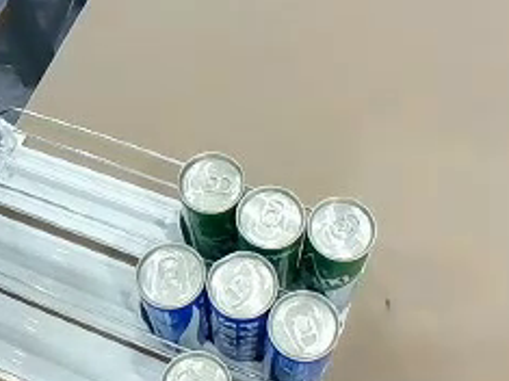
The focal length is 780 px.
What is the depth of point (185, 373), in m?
0.556
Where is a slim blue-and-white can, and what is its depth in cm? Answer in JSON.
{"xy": [172, 271], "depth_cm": 56.6}
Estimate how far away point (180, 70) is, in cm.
79.0
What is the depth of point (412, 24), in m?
0.788
